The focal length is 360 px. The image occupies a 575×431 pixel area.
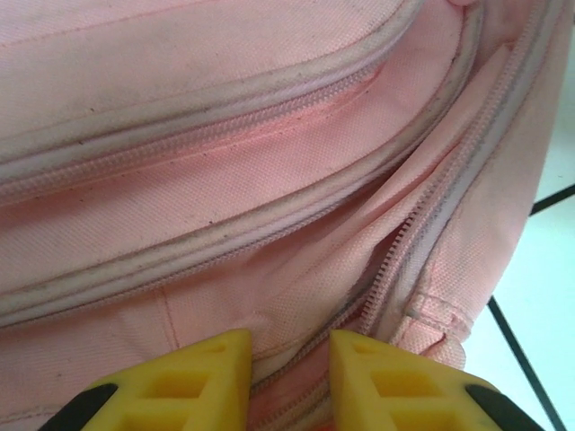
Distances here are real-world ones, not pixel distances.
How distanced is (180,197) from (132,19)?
4.8cm

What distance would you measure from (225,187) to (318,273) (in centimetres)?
3.4

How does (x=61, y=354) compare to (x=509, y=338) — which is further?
(x=509, y=338)

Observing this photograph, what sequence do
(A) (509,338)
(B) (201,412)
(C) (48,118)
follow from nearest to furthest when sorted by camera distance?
(B) (201,412) < (C) (48,118) < (A) (509,338)

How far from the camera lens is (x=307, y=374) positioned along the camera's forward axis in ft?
0.317

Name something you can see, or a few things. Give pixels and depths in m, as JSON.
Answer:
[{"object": "student bag", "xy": [270, 180], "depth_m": 0.097}]

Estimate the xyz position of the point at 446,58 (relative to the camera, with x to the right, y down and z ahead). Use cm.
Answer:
(5.2, -5.1, 11.3)

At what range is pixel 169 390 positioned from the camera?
7.2 cm

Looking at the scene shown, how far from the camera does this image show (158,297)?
0.324 ft

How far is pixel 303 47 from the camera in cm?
9.0

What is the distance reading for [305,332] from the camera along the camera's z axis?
9.4 cm

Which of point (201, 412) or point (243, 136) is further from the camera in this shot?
point (243, 136)

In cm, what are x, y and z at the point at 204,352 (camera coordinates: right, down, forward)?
(-1.8, 3.0, 7.8)

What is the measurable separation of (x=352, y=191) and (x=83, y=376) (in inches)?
3.58

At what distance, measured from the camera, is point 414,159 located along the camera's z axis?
10.0cm

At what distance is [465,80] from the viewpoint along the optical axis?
0.112 meters

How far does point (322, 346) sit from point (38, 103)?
0.303 feet

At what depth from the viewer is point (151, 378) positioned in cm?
6.8
